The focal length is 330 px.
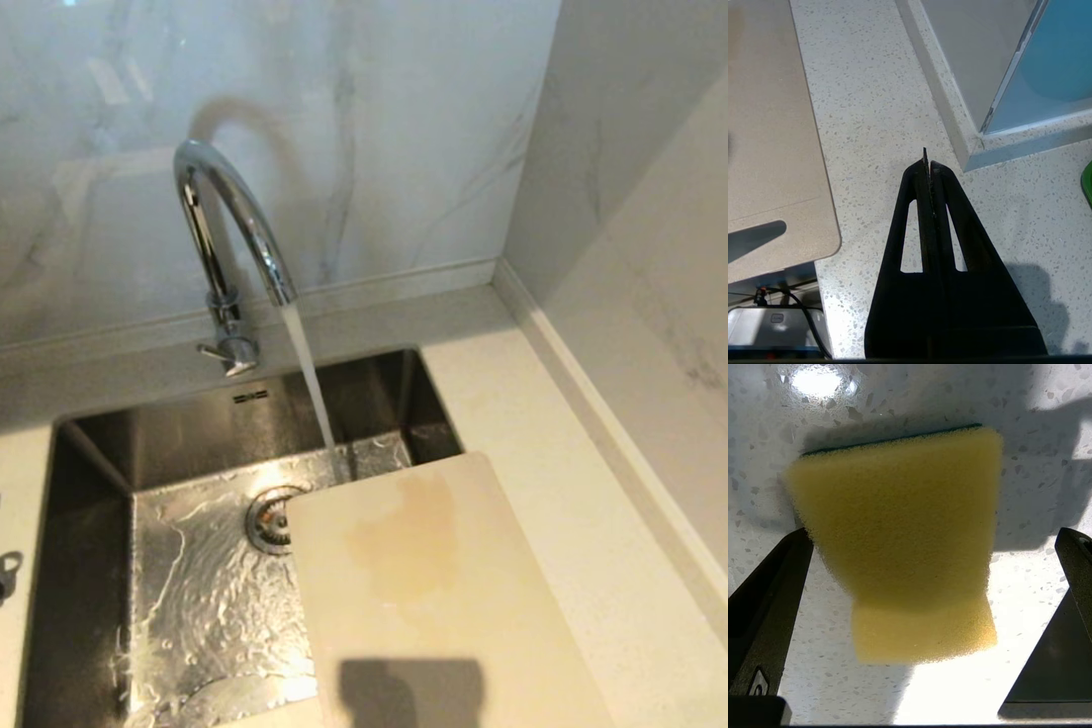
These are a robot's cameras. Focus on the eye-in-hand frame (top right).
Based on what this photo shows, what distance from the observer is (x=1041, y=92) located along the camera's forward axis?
0.910 ft

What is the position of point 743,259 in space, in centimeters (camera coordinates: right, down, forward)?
(-15.4, 7.1, 29.3)

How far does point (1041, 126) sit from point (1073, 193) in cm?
7.5

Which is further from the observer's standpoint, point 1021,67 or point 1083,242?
point 1083,242

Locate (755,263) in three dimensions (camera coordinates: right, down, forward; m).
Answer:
(-0.142, 0.075, 0.291)

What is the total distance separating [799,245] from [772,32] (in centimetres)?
24.6

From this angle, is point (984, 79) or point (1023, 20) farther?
point (984, 79)

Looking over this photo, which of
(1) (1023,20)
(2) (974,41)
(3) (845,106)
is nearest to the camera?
(1) (1023,20)

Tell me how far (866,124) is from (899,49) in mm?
103

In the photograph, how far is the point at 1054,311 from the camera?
28.8 cm

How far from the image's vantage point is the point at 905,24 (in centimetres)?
37.8

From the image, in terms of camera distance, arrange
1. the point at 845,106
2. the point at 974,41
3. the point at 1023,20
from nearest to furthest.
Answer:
the point at 1023,20 < the point at 974,41 < the point at 845,106

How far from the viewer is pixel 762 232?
0.301 metres

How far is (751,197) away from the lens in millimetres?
311

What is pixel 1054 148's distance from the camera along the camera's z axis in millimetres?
348

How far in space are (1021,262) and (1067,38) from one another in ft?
0.623

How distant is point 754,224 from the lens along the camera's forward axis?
0.303 metres

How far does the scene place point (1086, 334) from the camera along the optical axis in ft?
0.925

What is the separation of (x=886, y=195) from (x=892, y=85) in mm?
128

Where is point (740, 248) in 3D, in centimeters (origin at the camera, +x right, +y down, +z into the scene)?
(-15.8, 6.3, 29.6)

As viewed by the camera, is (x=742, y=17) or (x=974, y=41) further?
(x=742, y=17)

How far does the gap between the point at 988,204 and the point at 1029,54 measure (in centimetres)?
14.5

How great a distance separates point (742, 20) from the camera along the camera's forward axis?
36.7 centimetres
